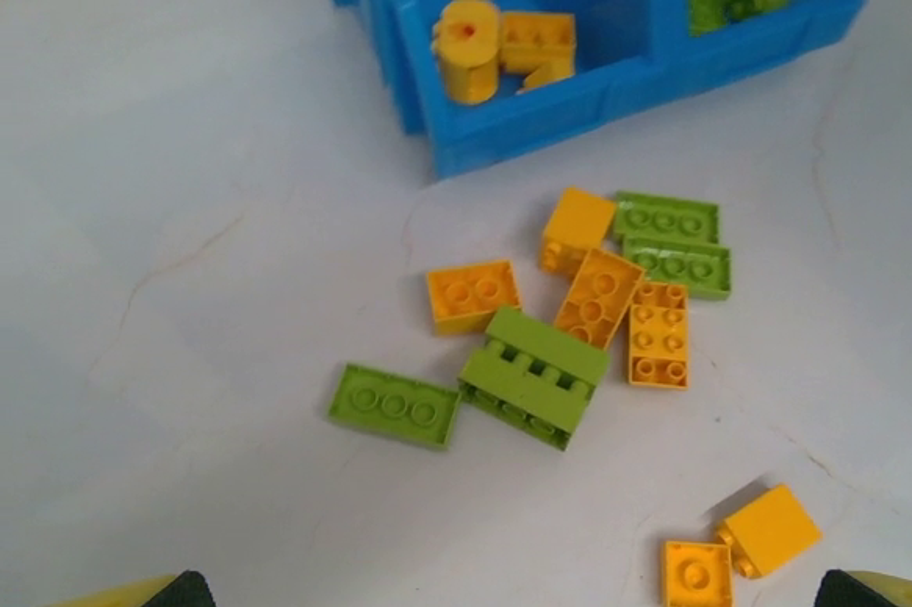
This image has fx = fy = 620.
To put the orange-yellow lego at x=466, y=293 where the orange-yellow brick at x=770, y=531 is, should it go right or left in the photo?
right
Taking the orange-yellow lego at x=466, y=293 as the reference point, is the blue tray at x=637, y=66 to the right or to the left in the picture?
right
If the robot picked up the orange-yellow brick at x=770, y=531, which way would it have to carry it in the image to reach the orange-yellow lego at x=466, y=293, down or up?
up
